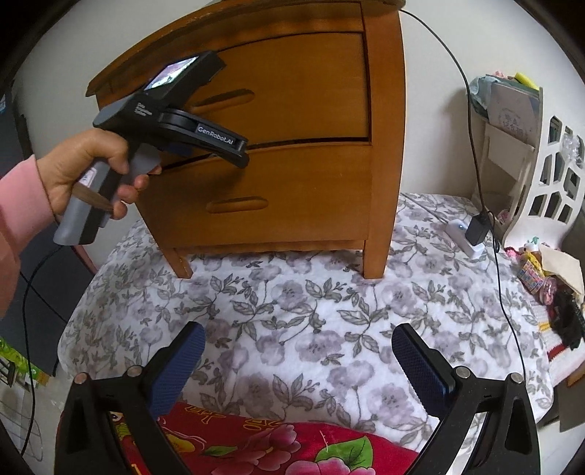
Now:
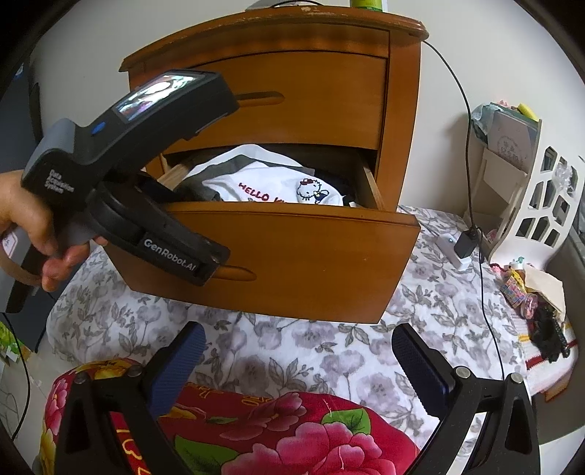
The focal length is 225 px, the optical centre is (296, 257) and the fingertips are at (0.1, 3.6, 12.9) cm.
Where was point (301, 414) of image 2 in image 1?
[294, 450]
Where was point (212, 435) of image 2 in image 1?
[207, 470]
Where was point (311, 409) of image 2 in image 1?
[305, 444]
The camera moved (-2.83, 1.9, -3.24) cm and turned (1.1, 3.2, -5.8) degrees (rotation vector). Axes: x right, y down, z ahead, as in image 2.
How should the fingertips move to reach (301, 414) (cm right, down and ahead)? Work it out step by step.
Same point in image 1: (294, 450)
Lens distortion: too large to triangulate
Estimated depth ≈ 15.4 cm
Right of the camera ≈ 0.4 cm
Down from the camera ≈ 13.1 cm
Offset = (right, down, depth) - fingertips = (0.4, 13.1, 15.4) - (0.1, 3.6, 12.9) = (0.3, 9.5, 2.5) cm
If I closed now, would that point be between the fingertips? no
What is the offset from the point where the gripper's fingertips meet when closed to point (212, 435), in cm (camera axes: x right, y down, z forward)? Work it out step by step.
Same point in image 1: (207, 470)
Lens distortion: too large to triangulate
Estimated depth ≈ 12.2 cm
Right of the camera ≈ -6.3 cm
Down from the camera ≈ 13.5 cm
Offset = (right, down, depth) - fingertips = (-6.3, 13.5, 12.2) - (0.1, 3.6, 12.9) = (-6.4, 9.9, -0.7) cm
If I closed now, would that point be between the fingertips? no
